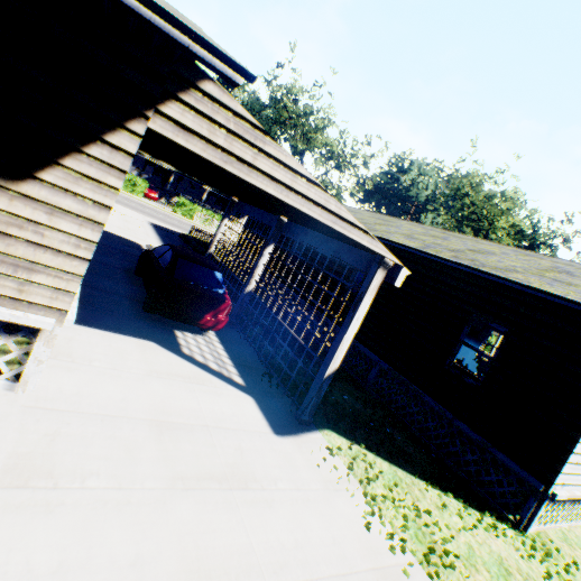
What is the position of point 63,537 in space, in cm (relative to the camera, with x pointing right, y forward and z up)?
(-201, 332, -219)

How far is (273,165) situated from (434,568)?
611 centimetres

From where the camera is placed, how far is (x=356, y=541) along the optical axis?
4.91 metres

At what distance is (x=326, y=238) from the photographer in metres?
9.20

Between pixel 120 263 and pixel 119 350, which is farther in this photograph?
pixel 120 263

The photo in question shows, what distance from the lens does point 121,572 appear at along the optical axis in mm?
3264

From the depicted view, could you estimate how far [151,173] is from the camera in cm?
5247

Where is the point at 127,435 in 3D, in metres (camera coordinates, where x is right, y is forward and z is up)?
(-2.14, 4.84, -1.90)

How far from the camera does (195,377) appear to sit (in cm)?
714

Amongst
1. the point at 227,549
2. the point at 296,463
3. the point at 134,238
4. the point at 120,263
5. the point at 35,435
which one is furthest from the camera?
the point at 134,238

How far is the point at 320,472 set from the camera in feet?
19.7

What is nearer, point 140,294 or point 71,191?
point 71,191

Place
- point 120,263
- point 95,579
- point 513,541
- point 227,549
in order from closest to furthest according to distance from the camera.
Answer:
point 95,579 → point 227,549 → point 513,541 → point 120,263

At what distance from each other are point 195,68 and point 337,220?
9.51ft

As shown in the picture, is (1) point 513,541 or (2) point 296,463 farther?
(1) point 513,541

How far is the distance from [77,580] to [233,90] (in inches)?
3235

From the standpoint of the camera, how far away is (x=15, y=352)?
4559 mm

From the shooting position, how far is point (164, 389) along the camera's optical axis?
6.24 meters

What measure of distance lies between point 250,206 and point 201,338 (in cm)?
665

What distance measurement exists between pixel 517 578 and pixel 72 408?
7194 millimetres

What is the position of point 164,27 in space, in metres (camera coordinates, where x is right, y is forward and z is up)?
(-1.07, 3.00, 2.23)

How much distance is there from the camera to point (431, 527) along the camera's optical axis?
5.98 metres

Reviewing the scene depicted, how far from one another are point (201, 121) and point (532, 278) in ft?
24.8
